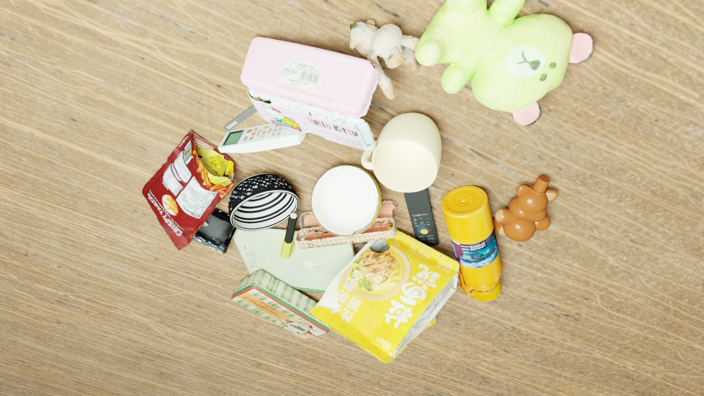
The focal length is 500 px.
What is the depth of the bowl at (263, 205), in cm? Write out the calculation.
Edges: (228, 202), (298, 202)
Actual span ≈ 12.1 cm
Apparent span = 298 - 228 = 70 px
Depth = focal length · actual span / apparent span = 500 · 12.1 / 70 = 86.4 cm
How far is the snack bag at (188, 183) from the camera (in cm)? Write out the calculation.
Edges: (230, 157), (169, 237)
Actual span ≈ 17.8 cm
Apparent span = √((230 - 169)² + (237 - 157)²) = 101 px
Depth = focal length · actual span / apparent span = 500 · 17.8 / 101 = 88.1 cm
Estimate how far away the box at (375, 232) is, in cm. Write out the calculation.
Edges: (297, 233), (394, 218)
Actual span ≈ 17.5 cm
Apparent span = √((394 - 297)² + (233 - 218)²) = 98 px
Depth = focal length · actual span / apparent span = 500 · 17.5 / 98 = 89.3 cm
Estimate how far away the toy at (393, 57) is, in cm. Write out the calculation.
Edges: (389, 23), (389, 99)
Actual span ≈ 10.1 cm
Apparent span = 99 - 23 = 76 px
Depth = focal length · actual span / apparent span = 500 · 10.1 / 76 = 66.4 cm
